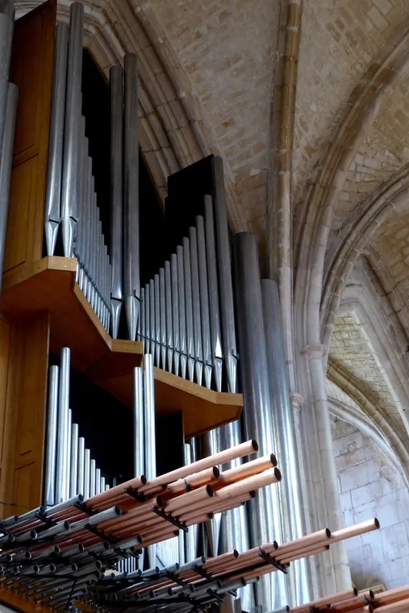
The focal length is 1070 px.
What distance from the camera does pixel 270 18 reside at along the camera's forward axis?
1057 cm

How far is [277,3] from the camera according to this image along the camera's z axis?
10510mm

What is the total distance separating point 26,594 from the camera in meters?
5.45

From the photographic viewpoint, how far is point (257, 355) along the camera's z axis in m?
8.77

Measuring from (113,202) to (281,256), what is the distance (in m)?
2.48

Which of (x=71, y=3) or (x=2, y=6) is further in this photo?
(x=71, y=3)

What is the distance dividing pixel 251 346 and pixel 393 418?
580cm

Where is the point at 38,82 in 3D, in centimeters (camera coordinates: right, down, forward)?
(-123, -166, 797)

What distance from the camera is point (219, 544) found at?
302 inches

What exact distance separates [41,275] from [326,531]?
2.38 meters

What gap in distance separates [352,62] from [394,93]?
0.78 metres

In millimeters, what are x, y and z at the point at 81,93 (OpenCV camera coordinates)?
(-966, -1669, 8407)

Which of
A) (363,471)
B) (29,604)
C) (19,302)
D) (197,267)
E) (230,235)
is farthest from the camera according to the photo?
(363,471)

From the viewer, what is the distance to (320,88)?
431 inches

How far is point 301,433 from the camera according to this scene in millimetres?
9338

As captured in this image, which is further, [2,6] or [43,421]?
[2,6]

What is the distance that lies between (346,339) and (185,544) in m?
6.79

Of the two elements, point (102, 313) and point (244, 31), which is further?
point (244, 31)

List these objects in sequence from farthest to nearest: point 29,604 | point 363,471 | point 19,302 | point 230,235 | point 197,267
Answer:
1. point 363,471
2. point 230,235
3. point 197,267
4. point 19,302
5. point 29,604

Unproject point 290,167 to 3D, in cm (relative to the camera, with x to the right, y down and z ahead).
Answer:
(85, -138, 1064)

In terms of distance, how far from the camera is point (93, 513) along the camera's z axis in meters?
5.28

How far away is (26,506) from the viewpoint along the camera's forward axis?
612 cm

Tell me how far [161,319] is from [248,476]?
8.93 feet
